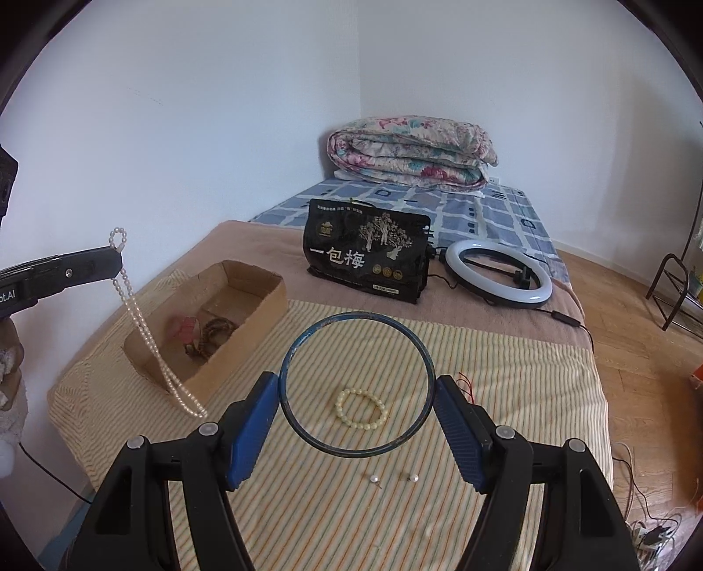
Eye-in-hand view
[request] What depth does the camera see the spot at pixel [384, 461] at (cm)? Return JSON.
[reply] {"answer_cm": 26.0}
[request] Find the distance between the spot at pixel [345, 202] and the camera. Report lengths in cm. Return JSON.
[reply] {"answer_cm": 45.5}
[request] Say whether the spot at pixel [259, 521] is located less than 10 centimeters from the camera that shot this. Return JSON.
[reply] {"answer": false}
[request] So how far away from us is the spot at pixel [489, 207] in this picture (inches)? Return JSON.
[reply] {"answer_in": 36.6}
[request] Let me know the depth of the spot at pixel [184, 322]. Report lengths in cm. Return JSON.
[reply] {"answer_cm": 34.6}
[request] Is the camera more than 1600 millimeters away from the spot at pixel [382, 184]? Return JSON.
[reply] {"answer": false}
